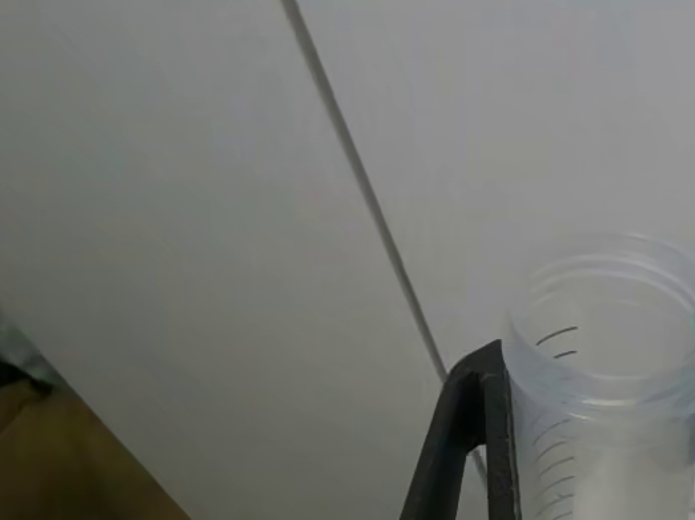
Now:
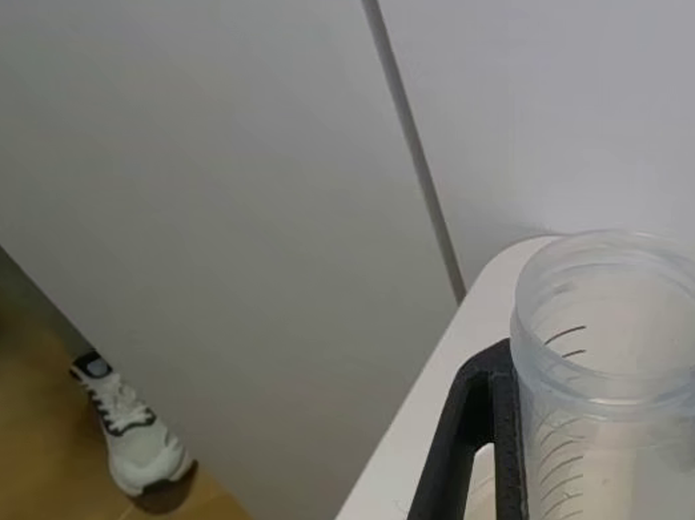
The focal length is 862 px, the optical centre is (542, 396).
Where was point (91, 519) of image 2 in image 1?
out of view
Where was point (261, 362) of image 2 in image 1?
out of view
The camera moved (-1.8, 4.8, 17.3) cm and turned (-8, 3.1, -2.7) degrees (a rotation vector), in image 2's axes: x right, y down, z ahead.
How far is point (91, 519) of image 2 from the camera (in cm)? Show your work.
In image 1: out of view, so can't triangulate
Depth ~ 122.4 cm
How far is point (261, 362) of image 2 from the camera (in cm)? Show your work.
In image 1: out of view, so can't triangulate
Depth ~ 62.5 cm
